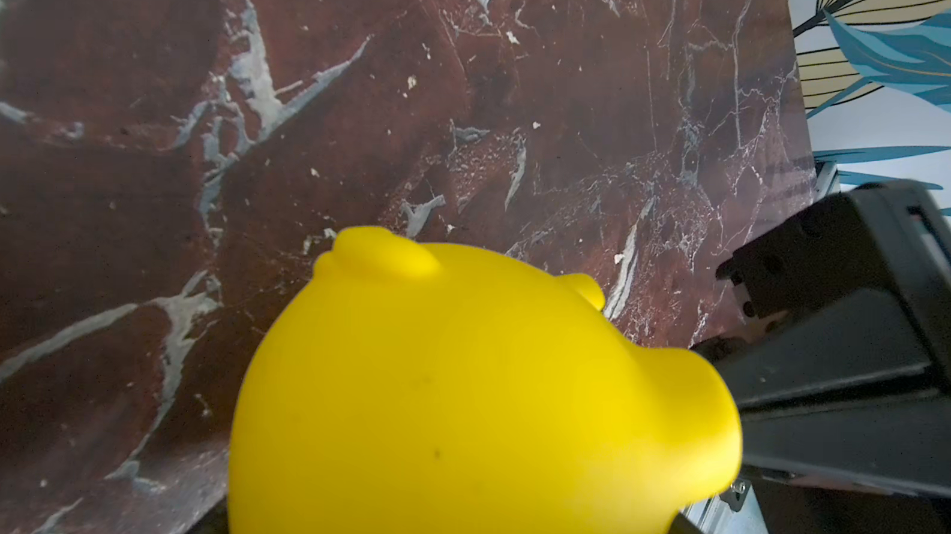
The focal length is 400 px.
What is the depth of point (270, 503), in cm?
6.9
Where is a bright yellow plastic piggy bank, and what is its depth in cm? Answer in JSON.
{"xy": [473, 454], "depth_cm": 6.7}
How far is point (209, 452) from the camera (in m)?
0.14
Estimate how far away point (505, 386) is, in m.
0.07
